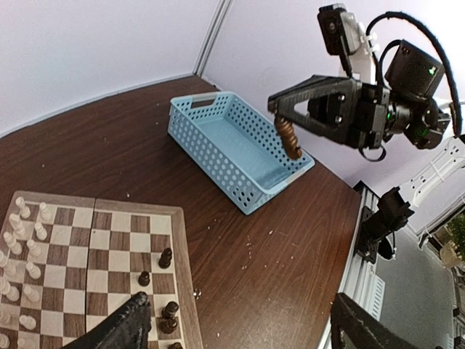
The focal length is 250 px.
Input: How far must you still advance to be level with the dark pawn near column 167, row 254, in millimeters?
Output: Roughly 163 millimeters.
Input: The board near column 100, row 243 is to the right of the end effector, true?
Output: No.
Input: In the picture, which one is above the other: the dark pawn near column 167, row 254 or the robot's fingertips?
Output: The dark pawn near column 167, row 254.
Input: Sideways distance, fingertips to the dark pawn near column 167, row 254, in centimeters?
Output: 9.3 centimeters to the left.
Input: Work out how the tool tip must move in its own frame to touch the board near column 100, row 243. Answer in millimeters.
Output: 193 millimeters to the left, 111 millimeters down, 167 millimeters forward.
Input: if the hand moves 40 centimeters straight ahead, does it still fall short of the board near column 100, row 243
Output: No.
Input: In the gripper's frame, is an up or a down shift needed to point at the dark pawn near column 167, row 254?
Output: Down.
